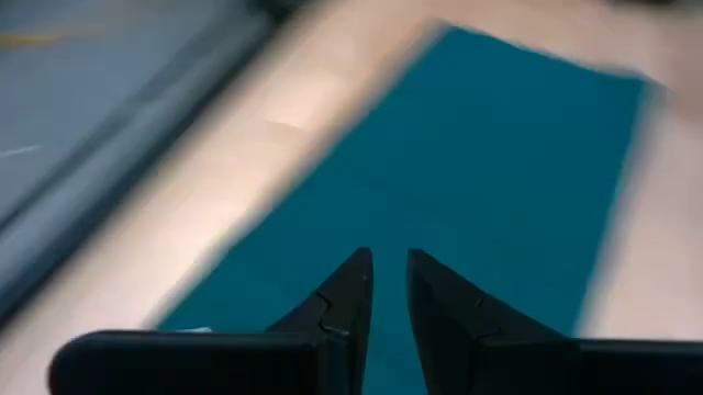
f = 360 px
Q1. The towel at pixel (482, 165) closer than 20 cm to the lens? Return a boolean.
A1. False

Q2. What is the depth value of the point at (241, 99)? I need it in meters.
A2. Depth: 0.369 m.

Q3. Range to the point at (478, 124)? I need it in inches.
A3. Maybe 13.0 in.

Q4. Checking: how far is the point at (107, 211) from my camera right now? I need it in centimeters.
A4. Roughly 28.5 cm.

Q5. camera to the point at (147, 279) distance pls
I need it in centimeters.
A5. About 25.7 cm from the camera.

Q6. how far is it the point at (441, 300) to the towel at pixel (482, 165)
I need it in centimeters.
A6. About 25.1 cm.

